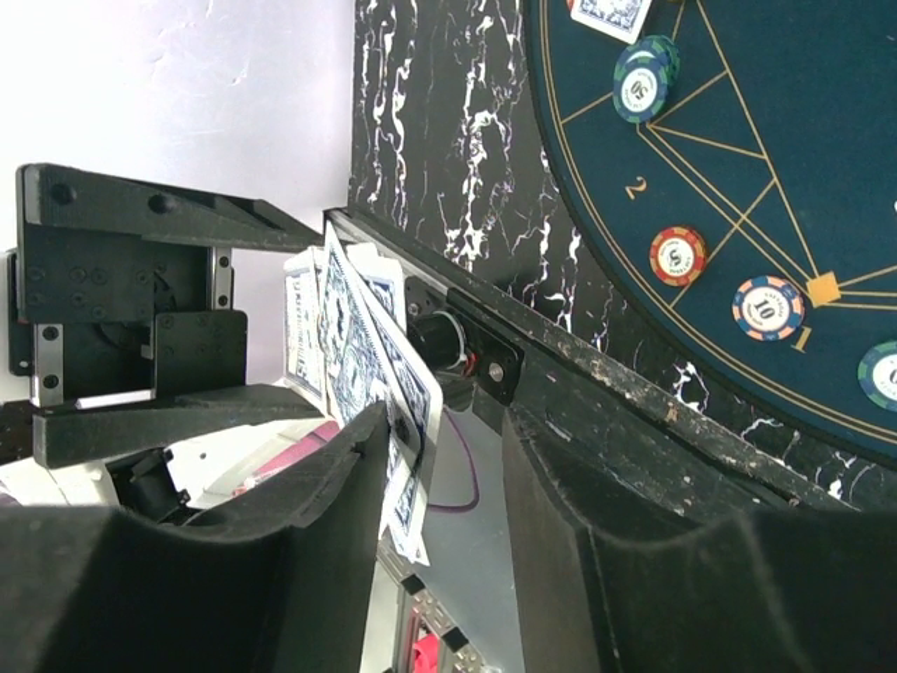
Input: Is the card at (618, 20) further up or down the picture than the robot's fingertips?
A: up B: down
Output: A: up
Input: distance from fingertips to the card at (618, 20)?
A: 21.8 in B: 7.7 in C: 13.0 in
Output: C: 13.0 in
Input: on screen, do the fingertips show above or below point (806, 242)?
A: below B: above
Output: A: below
